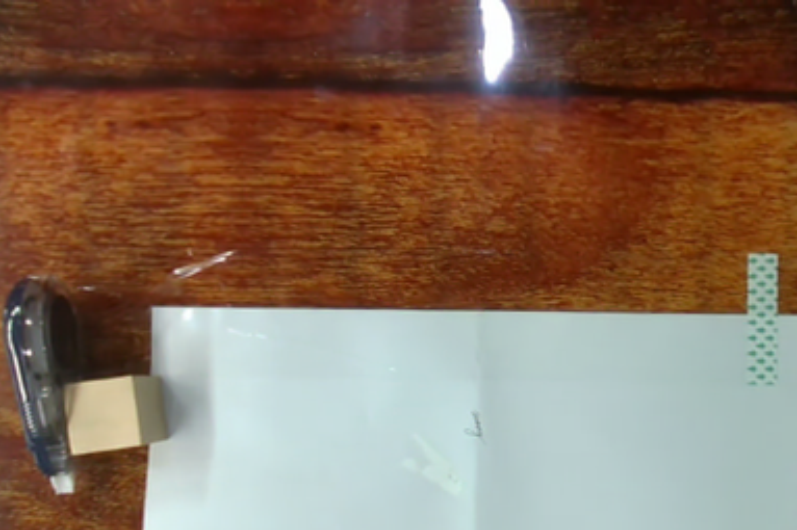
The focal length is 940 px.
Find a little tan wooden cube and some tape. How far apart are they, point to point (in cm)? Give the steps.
Little tan wooden cube: pixel (115, 410), depth ≈ 39.8 cm
Tape: pixel (40, 381), depth ≈ 39.0 cm
Offset in the image plane ≈ 3.0 cm
Depth offset = 39.8 − 39.0 = 0.8 cm
Total distance = √(offset in the image plane² + depth offset²) = √(3.0² + 0.8²) = 3.1 cm
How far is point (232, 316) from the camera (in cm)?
42.8
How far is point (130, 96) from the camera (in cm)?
42.9
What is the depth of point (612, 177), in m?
0.43
